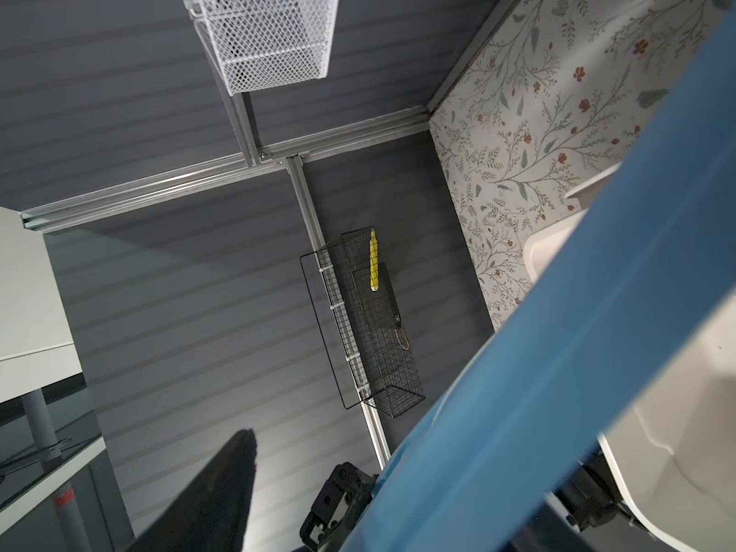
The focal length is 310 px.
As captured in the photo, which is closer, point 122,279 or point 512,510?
point 512,510

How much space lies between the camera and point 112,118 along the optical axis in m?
0.463

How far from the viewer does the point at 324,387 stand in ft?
2.450

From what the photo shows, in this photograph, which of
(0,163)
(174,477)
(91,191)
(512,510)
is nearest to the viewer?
(512,510)

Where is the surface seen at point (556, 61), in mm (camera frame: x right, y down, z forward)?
(273, -292, 451)

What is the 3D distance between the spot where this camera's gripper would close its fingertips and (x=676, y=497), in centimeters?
46.0

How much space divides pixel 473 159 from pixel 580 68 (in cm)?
27.1

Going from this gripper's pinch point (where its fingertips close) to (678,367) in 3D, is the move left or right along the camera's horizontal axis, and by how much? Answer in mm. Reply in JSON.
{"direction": "right", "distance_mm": 379}

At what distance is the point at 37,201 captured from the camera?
587 mm

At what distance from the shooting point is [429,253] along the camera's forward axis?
83.7 cm

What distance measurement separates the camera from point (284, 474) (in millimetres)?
719

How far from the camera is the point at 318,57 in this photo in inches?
12.16

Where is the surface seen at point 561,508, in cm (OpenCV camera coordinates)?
(31.4, 35.4, 52.0)

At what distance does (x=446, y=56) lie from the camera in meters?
0.637

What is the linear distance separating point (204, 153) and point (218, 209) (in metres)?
0.121

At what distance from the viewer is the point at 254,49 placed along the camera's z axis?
0.271 m

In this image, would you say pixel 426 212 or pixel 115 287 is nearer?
pixel 115 287

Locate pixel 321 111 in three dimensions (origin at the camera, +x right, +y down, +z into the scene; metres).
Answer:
(-0.103, -0.335, 0.664)

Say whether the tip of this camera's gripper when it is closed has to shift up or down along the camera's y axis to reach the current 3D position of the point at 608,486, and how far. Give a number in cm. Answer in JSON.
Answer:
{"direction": "down", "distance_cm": 27.9}

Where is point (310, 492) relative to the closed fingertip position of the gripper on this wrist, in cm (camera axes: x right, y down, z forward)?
(-13.3, 42.6, 63.5)

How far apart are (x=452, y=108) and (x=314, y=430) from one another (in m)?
0.768

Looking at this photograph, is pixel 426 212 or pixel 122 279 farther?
pixel 426 212

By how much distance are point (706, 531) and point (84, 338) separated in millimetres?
998

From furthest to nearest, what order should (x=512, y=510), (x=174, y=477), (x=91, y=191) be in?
(x=174, y=477) > (x=91, y=191) > (x=512, y=510)

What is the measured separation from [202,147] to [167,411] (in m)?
0.537

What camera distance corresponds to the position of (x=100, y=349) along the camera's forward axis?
649mm

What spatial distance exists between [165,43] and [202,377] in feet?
1.945
